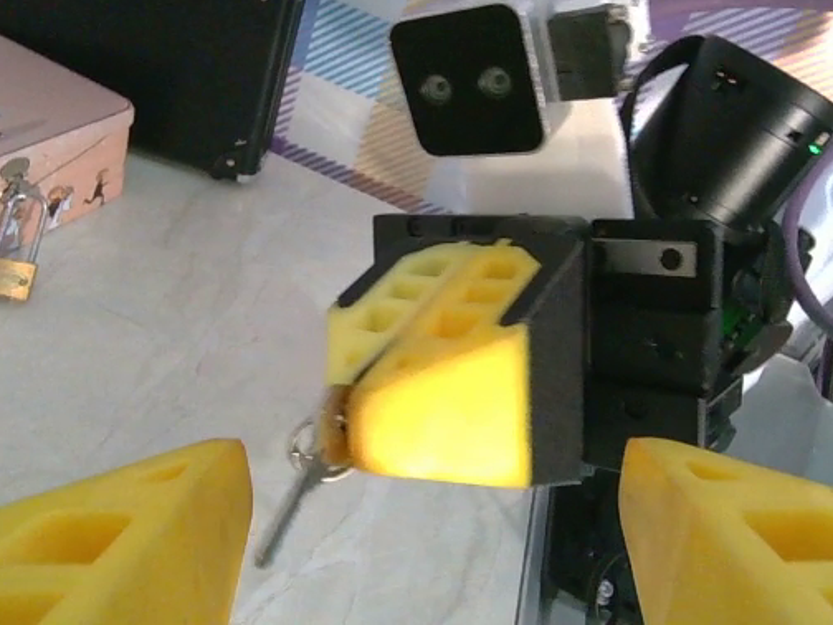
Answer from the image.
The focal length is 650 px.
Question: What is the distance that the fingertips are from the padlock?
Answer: 17.1 inches

